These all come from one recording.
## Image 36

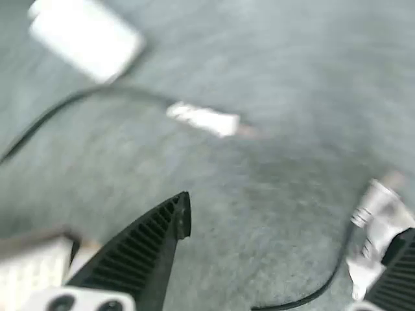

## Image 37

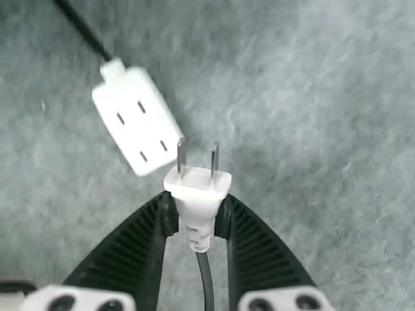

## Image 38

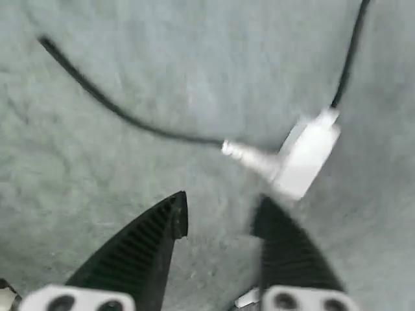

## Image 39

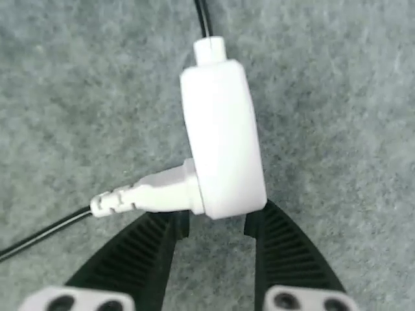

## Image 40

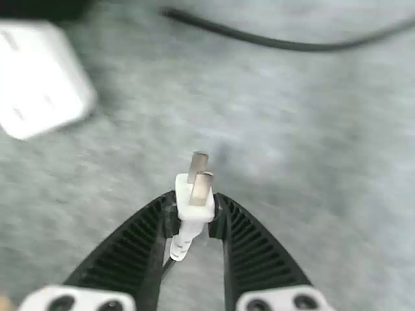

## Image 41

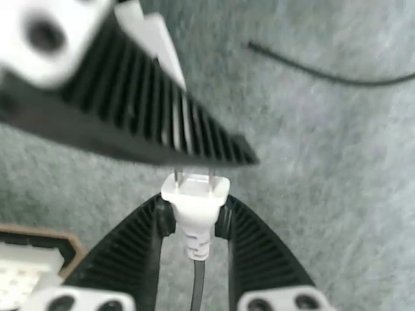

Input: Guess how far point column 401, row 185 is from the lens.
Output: ~19.8 cm.
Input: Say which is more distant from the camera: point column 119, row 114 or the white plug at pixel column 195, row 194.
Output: The white plug at pixel column 195, row 194.
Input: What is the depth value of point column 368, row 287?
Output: ~22.7 cm.
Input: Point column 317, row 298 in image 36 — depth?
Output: ~25.2 cm.
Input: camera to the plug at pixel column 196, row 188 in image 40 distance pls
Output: ~11.4 cm.
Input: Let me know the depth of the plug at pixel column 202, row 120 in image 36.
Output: ~19.7 cm.
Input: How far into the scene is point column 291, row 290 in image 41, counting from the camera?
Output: ~7.7 cm.
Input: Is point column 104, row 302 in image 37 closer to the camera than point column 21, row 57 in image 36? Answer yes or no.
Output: Yes.
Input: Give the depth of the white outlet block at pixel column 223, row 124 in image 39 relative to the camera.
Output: ~8.9 cm.
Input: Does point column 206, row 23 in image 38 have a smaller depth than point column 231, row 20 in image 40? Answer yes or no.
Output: No.
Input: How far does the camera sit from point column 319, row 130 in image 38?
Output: ~18.9 cm.
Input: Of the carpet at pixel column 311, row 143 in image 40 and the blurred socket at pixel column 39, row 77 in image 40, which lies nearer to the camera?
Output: The blurred socket.
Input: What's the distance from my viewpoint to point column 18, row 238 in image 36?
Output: ~19.8 cm.
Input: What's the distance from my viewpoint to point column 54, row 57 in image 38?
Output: ~17.0 cm.
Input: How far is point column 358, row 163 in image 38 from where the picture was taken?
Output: ~21.3 cm.
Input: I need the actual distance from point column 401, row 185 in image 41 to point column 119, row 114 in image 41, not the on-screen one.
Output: ~20.5 cm.
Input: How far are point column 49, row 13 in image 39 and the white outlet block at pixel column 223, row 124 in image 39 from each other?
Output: ~6.4 cm.
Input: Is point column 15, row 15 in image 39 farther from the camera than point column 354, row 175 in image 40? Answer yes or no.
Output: No.
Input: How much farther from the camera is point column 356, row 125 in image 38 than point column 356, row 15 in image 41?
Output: 4.6 cm.
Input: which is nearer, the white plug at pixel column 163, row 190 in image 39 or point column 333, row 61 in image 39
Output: The white plug at pixel column 163, row 190 in image 39.
